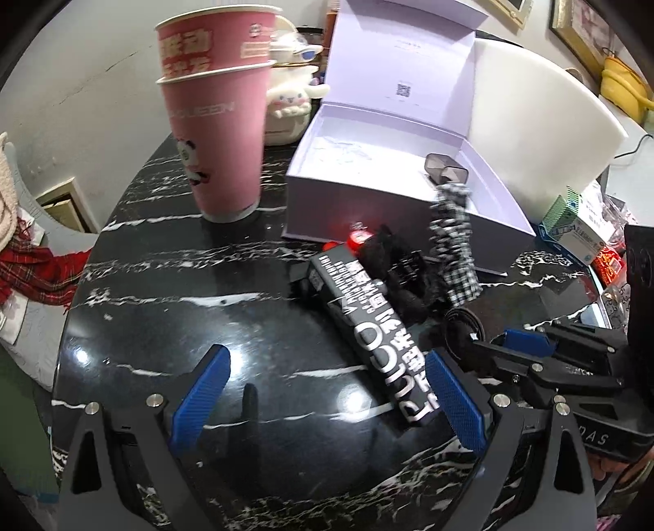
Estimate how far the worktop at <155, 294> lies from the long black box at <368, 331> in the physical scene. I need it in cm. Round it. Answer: ~15 cm
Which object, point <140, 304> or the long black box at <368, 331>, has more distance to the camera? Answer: Point <140, 304>
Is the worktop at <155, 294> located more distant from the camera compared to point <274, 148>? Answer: No
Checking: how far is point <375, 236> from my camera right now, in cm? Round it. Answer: ~17 cm
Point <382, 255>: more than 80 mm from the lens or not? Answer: Yes
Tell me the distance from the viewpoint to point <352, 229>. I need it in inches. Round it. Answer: ~8 in
